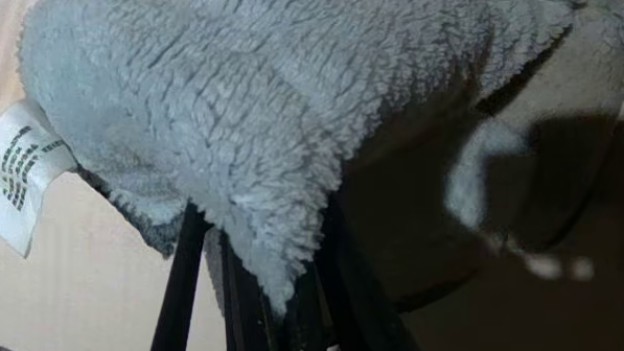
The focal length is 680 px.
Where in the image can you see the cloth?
(292, 84)

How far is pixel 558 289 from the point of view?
26.7cm

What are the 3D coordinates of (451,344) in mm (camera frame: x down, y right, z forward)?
(67, 53, 274)

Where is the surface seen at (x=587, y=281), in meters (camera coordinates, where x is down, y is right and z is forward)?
(0.040, 0.100, 0.265)

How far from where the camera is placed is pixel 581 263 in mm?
265

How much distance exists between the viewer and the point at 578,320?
267mm

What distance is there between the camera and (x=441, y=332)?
274mm

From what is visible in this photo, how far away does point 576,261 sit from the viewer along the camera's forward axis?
265 mm

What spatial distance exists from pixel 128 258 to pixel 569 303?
0.177 m

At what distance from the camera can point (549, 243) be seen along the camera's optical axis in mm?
265

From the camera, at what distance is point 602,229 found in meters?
0.262

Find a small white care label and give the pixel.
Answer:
(16, 173)

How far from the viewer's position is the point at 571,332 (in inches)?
10.52

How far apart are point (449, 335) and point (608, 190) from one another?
0.079 metres

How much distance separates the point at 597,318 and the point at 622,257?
0.024 meters
